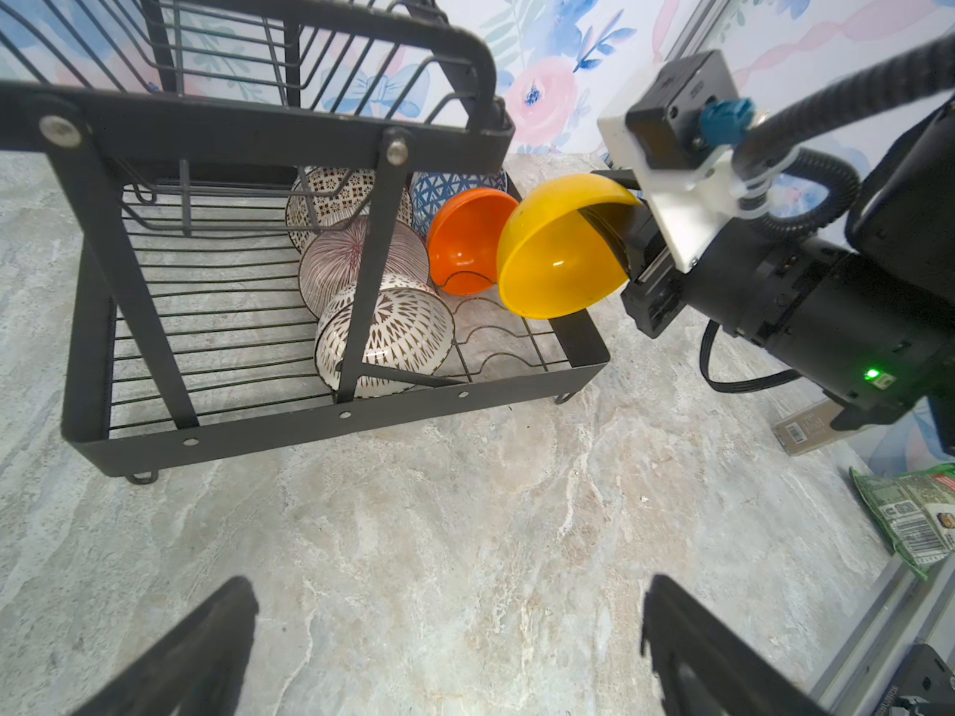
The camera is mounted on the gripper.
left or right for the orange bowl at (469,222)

I'd say right.

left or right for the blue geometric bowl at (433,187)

I'd say left.

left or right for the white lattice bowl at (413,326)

I'd say left.

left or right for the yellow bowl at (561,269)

I'd say right.

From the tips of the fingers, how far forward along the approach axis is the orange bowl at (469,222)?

Still 37.4 centimetres.

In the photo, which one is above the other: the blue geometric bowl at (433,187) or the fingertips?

The blue geometric bowl at (433,187) appears above the fingertips in the photo.

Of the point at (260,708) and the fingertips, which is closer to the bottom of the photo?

The point at (260,708) is closer to the bottom edge than the fingertips.

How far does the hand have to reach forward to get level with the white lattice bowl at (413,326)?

The white lattice bowl at (413,326): 28.0 centimetres.

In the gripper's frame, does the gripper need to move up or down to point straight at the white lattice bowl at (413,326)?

Go down.

